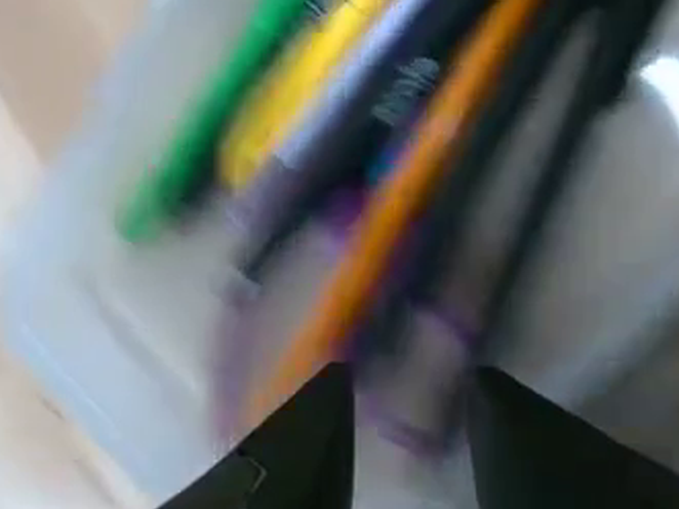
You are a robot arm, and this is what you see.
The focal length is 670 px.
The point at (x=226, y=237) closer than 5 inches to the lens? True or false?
False.

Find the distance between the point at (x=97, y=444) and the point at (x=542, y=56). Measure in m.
Estimated: 0.189 metres.

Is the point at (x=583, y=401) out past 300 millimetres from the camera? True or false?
False.

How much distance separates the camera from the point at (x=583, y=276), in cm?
Depth: 16.3 centimetres.

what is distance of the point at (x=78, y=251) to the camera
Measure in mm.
About 228 millimetres.

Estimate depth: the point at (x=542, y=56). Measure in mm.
I'd say 153 millimetres.

